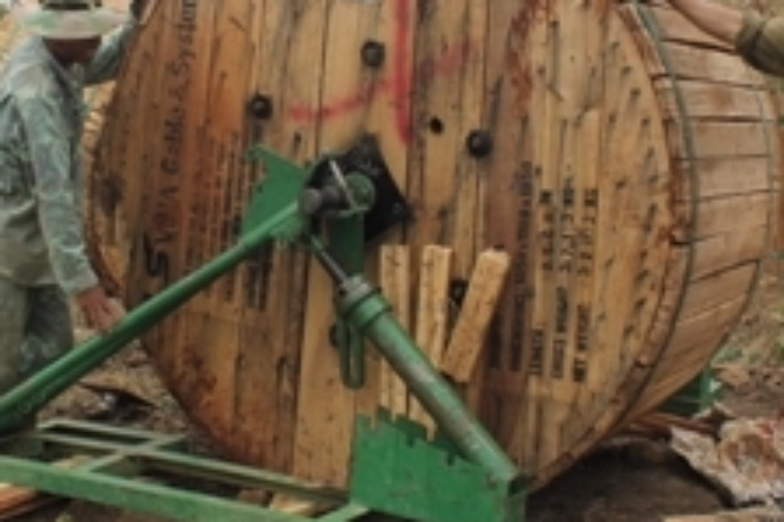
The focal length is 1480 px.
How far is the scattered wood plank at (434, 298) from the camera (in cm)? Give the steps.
Edges: (440, 245), (434, 366)
Actual size: about 35.0 cm
Apparent size = sqrt((440 - 434)^2 + (366 - 245)^2) = 121 px
Distance from the camera = focal length * actual size / apparent size = 1480 * 35.0 / 121 = 428.1 cm
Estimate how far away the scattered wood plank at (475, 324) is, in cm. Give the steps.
Edges: (501, 249), (455, 383)
Actual size: about 39.9 cm
Apparent size = sqrt((501 - 455)^2 + (383 - 249)^2) = 142 px
Distance from the camera = focal length * actual size / apparent size = 1480 * 39.9 / 142 = 415.9 cm
